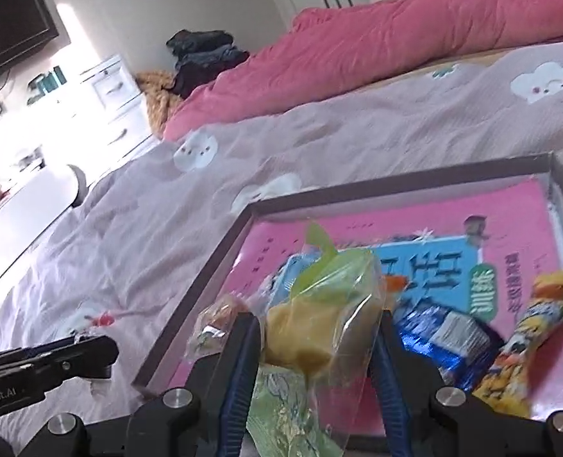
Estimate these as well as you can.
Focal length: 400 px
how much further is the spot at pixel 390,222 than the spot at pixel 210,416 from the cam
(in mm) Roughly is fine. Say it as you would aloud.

Two hundred sixty millimetres.

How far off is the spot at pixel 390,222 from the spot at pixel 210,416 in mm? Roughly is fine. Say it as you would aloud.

Two hundred eighty-six millimetres.

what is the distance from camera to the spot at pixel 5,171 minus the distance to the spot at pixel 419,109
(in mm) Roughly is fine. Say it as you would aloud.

Nine hundred fifty-one millimetres.

